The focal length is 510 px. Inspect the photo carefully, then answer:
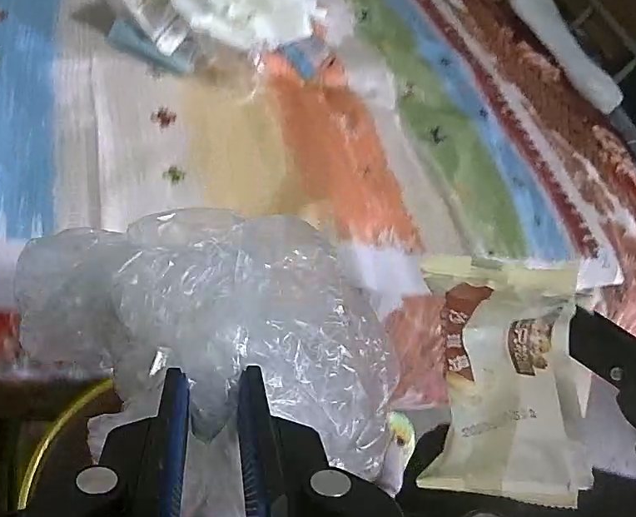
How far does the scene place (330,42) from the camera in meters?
0.586

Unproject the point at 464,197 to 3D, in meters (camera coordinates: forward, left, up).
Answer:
(0.538, -0.161, 0.065)

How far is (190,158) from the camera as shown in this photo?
366mm

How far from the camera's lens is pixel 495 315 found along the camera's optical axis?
0.563 feet

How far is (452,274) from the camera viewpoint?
0.189 metres

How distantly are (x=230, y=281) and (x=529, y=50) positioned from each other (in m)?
1.125

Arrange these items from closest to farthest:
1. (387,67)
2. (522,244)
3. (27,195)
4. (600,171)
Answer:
(27,195) < (522,244) < (387,67) < (600,171)

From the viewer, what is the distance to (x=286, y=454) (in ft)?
0.291

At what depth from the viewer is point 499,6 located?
1103 mm

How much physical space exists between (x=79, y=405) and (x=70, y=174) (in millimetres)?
155

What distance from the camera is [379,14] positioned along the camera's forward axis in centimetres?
71.6

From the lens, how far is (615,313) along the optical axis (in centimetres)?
63.2

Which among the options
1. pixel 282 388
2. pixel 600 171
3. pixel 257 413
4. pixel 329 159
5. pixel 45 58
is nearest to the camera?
pixel 257 413

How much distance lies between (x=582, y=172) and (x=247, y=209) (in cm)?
64.7

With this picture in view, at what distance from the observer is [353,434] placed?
0.145 metres

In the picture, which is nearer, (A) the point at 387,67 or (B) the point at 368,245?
(B) the point at 368,245

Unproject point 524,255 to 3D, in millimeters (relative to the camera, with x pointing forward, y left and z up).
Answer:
(548, -237, 4)

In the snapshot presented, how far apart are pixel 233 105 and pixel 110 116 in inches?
4.55

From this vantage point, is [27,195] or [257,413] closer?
[257,413]

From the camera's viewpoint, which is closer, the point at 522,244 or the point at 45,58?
the point at 45,58

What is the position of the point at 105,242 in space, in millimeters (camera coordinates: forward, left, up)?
(152, 67, 5)

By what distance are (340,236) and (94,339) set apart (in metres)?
0.265

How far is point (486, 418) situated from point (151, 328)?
4.55 inches
